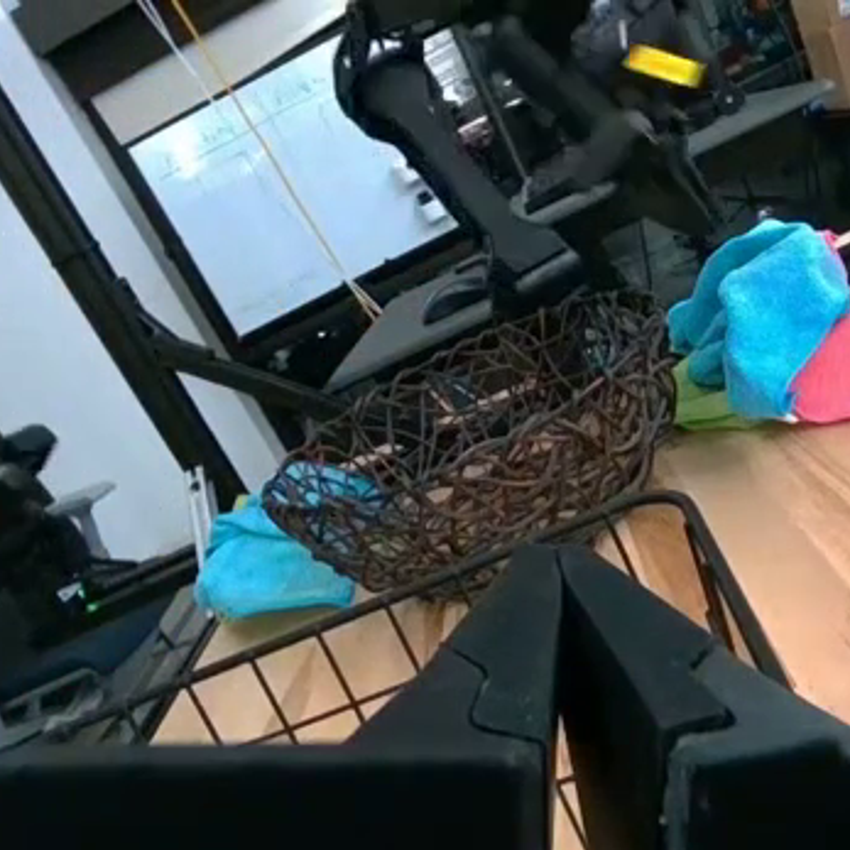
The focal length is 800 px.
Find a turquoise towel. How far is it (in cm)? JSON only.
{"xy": [753, 322], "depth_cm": 54.9}
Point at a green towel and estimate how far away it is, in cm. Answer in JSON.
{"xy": [704, 415], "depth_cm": 58.5}
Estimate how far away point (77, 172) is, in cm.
301.0
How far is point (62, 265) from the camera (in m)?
0.713
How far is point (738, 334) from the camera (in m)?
0.552
